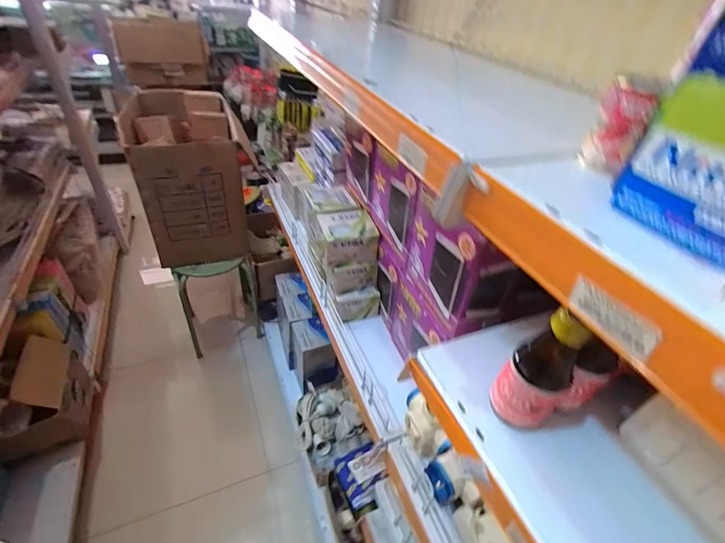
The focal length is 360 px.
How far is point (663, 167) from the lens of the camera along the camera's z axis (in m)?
0.20

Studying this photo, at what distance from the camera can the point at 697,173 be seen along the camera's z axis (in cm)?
19.1

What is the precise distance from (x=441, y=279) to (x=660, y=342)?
321mm

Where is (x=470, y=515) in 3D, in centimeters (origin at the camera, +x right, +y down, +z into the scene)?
(13.7, 31.2, 46.0)

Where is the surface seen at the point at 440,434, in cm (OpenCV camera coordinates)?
(10.5, 22.0, 48.8)

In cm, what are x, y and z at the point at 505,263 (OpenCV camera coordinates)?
(16.7, -0.9, 42.2)

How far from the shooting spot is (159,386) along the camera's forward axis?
162.5cm

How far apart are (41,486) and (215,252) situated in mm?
881

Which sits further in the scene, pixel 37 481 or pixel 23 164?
pixel 23 164

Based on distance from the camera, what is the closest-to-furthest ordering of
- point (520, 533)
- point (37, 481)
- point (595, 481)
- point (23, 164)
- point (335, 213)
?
1. point (520, 533)
2. point (595, 481)
3. point (335, 213)
4. point (37, 481)
5. point (23, 164)

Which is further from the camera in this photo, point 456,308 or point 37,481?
point 37,481

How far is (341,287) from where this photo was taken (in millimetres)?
731

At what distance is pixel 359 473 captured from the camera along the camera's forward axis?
925 millimetres

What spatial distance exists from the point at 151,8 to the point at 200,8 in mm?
510

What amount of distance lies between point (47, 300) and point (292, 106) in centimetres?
118.9

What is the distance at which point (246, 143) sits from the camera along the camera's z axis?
1553 millimetres

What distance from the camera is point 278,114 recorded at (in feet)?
5.74

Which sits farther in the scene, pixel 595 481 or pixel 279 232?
pixel 279 232

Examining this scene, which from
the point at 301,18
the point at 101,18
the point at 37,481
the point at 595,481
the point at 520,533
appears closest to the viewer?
the point at 520,533

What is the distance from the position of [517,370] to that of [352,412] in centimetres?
89.8

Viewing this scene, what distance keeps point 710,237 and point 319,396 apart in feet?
4.01

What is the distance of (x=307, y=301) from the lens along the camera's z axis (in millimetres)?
1339

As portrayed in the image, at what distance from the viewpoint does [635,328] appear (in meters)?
0.18
